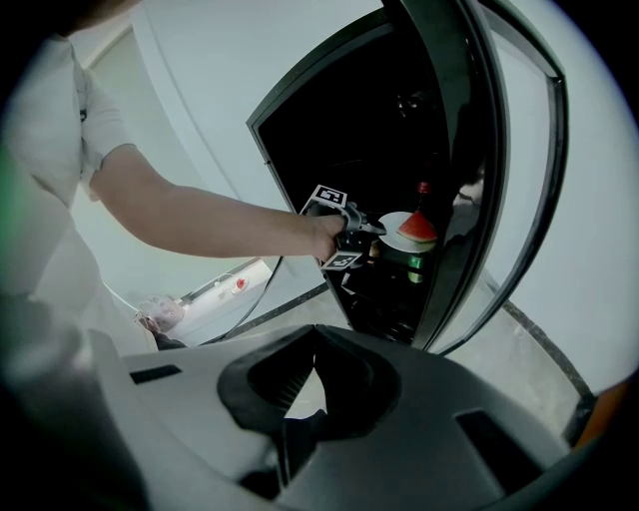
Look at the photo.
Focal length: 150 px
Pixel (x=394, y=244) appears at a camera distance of 0.337 metres.
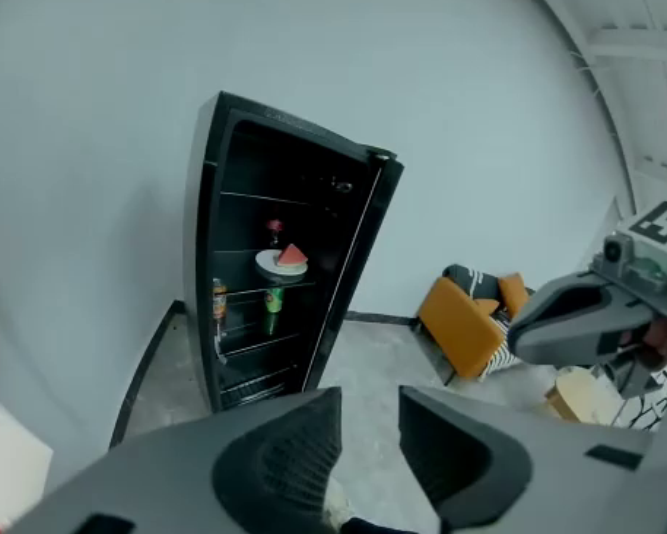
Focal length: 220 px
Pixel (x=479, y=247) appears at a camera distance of 1.397 metres.
